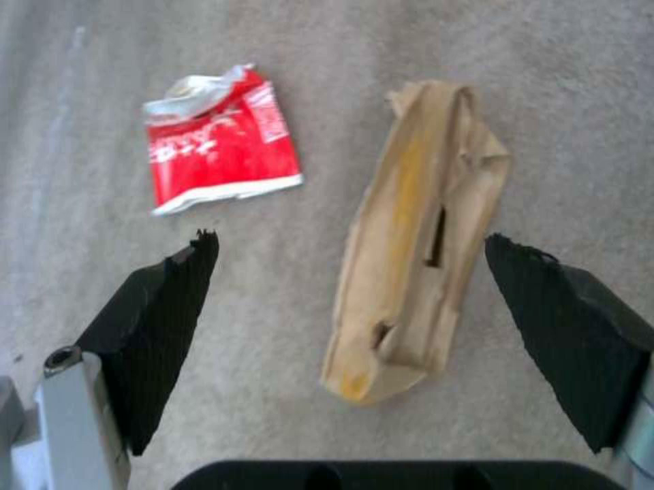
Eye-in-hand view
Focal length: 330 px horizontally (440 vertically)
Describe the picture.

A crumpled, stained brown paper bag and a torn red-and-white packet lie on a grey surface, with black gripper fingers on either side.

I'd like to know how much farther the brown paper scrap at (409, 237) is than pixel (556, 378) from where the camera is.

Approx. 12.0 cm.

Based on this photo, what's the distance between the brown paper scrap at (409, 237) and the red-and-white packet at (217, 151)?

Approx. 20.3 cm.

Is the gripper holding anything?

No, it's empty.

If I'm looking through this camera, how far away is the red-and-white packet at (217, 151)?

Approx. 32.0 cm.

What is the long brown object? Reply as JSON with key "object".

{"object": "crumpled paper bag"}

